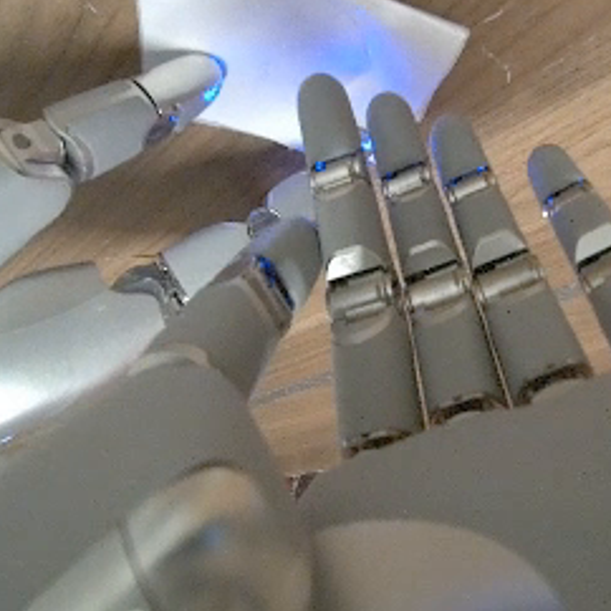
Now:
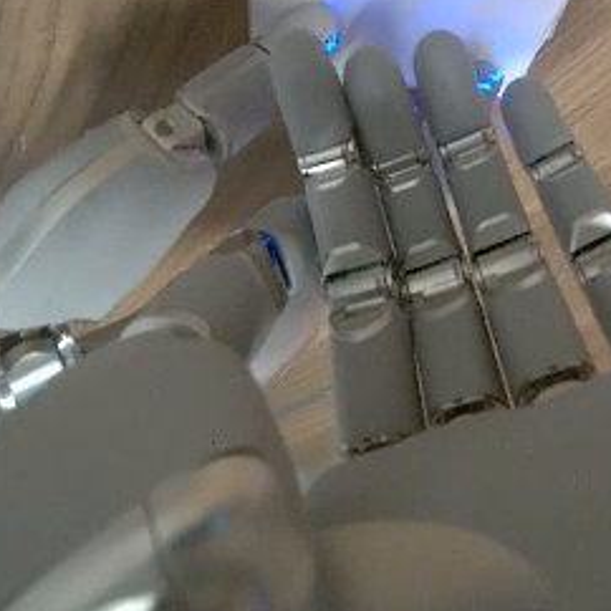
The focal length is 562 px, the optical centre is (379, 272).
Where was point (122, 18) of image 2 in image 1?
[52, 48]
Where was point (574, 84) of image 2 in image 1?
hidden
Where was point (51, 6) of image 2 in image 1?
out of view
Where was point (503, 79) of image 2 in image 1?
hidden
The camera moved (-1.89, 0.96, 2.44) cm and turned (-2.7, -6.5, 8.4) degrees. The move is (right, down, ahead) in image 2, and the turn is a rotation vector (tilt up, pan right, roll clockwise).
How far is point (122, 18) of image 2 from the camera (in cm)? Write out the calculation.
In image 1: (52, 48)
Lens distortion: small, but non-square pixels can throw off triangulation
Depth ~ 18.2 cm
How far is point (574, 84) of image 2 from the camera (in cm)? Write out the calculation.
In image 1: hidden, so can't triangulate
Depth ~ 22.0 cm
